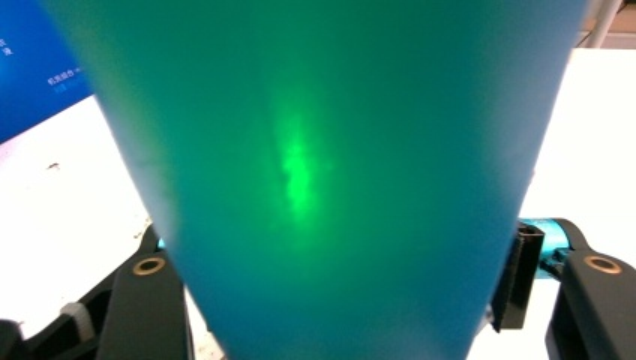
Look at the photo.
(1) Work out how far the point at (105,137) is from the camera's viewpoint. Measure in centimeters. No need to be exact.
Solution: About 28 centimeters.
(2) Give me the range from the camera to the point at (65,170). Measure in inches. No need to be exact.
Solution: About 10 inches.
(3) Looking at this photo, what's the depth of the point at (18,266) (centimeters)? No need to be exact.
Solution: About 18 centimeters.
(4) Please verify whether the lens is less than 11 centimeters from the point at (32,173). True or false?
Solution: False.
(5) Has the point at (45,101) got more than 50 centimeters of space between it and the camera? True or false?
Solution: False.
